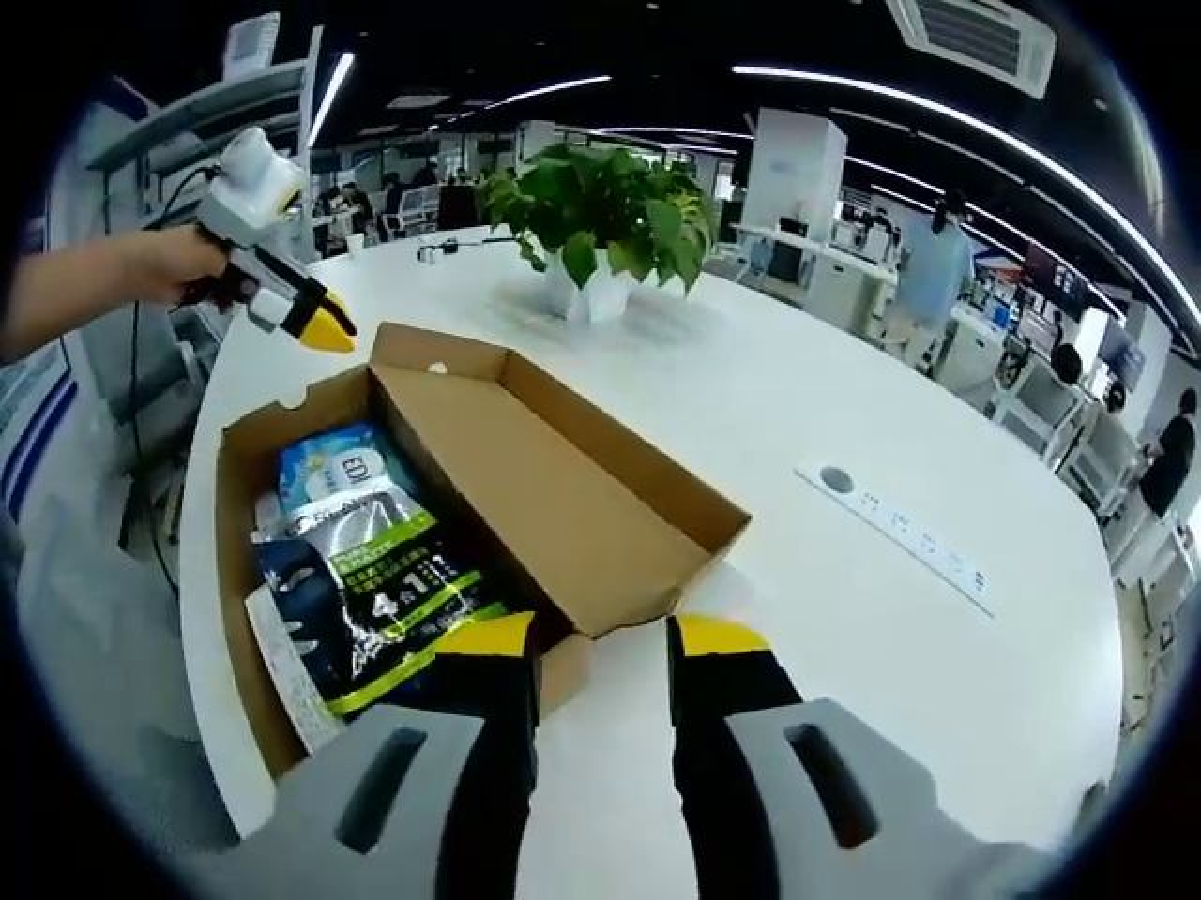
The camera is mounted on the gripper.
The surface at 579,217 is 17.6 cm above the table.
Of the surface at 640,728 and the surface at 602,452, the surface at 640,728 is lower.
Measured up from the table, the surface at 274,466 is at 4.0 cm.
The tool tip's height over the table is 11.6 cm.
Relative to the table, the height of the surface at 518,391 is 2.6 cm.
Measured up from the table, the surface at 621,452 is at 3.6 cm.
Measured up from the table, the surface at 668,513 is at 2.1 cm.
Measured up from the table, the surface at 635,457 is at 3.9 cm.
